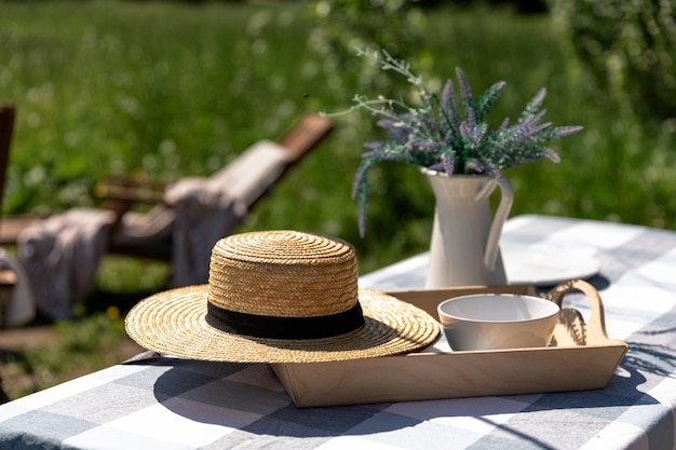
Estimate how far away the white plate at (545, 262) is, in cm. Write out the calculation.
Edges: (504, 265), (600, 265)
Real span ≈ 24.9 cm
Apparent span = 600 - 504 = 96 px
Focal length ≈ 1000 px
Depth = focal length * real span / apparent span = 1000 * 24.9 / 96 = 259.4 cm
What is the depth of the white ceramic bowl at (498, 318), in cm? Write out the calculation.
Edges: (439, 321), (557, 321)
Real span ≈ 21.9 cm
Apparent span = 557 - 439 = 118 px
Depth = focal length * real span / apparent span = 1000 * 21.9 / 118 = 185.6 cm
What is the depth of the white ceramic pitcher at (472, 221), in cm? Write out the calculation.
Edges: (467, 175), (467, 286)
Real span ≈ 25.2 cm
Apparent span = 286 - 175 = 111 px
Depth = focal length * real span / apparent span = 1000 * 25.2 / 111 = 227.0 cm
